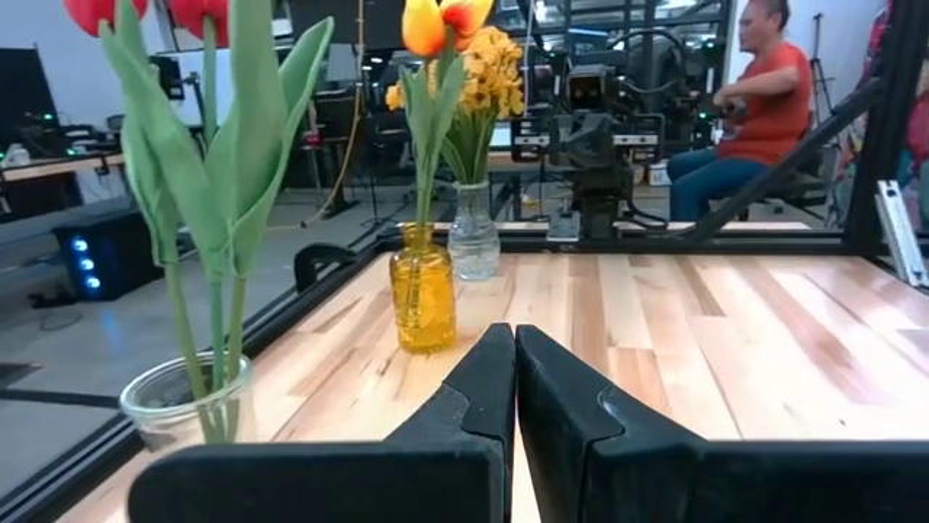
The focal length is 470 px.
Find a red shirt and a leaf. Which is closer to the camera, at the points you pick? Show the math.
Red shirt: at (762, 140), depth ≈ 234.6 cm
Leaf: at (172, 147), depth ≈ 18.7 cm
Compare the depths: 18.7 < 234.6
Closer to the camera: leaf
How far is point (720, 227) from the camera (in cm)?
70.0
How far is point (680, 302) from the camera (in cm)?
56.0
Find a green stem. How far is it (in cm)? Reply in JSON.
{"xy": [208, 21], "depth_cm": 20.2}
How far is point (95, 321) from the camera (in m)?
2.720
